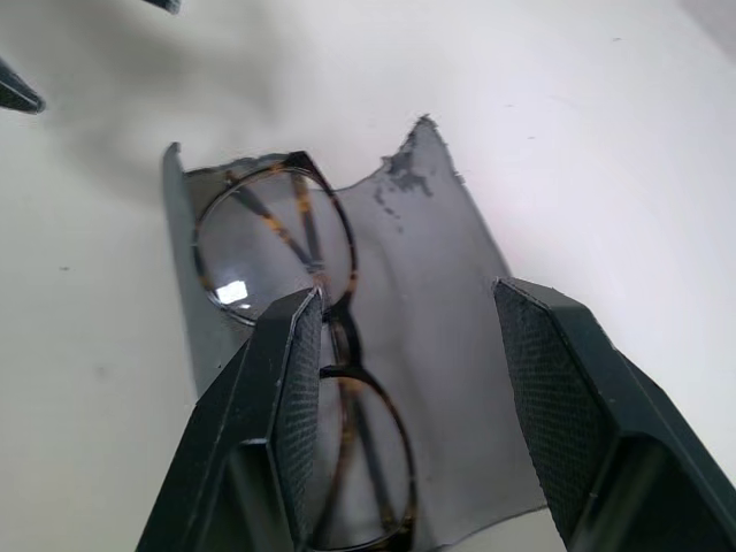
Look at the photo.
Compare the depth of the surface at 246,390 and the surface at 520,411; which is closer to the camera? The surface at 246,390 sits closer.
Compare the depth of the surface at 284,128 and the surface at 307,303; which is closer to the camera? The surface at 307,303 sits closer.
Compare the depth of the surface at 407,322 and the surface at 222,87; which is closer to the camera? The surface at 407,322 sits closer.
Give me the range from the camera to the surface at 554,322. I'd say 74 mm.
